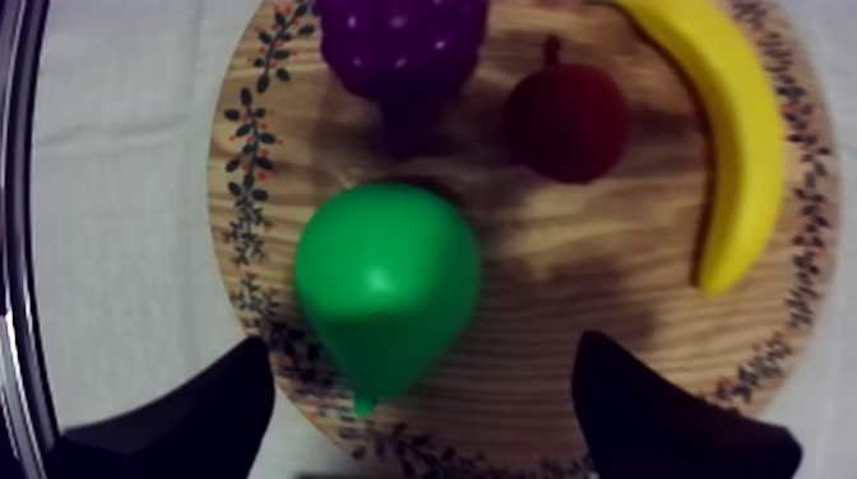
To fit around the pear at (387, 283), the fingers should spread 61 mm.
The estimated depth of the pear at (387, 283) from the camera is 145 mm.
